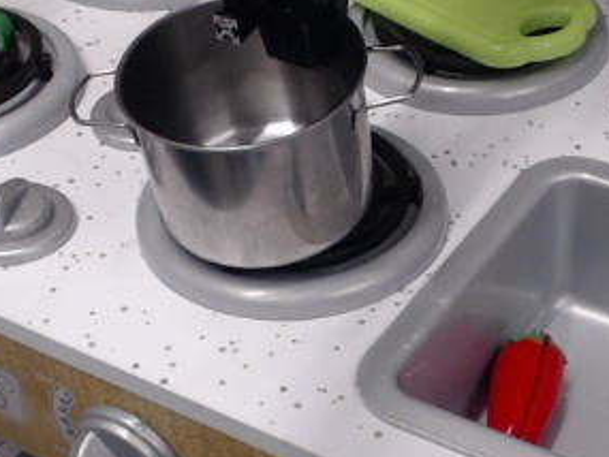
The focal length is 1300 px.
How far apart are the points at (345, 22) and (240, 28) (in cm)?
6.7
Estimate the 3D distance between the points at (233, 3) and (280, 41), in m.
0.055
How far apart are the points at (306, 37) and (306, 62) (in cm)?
1.5
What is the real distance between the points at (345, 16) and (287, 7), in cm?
3.7
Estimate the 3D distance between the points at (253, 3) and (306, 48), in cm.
3.9
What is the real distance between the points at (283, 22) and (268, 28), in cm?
0.8
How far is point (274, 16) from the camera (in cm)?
51.6
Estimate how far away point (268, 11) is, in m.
0.488
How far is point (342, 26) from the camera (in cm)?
52.9
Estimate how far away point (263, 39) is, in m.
0.520
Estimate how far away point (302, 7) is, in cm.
49.4
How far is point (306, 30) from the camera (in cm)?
50.4
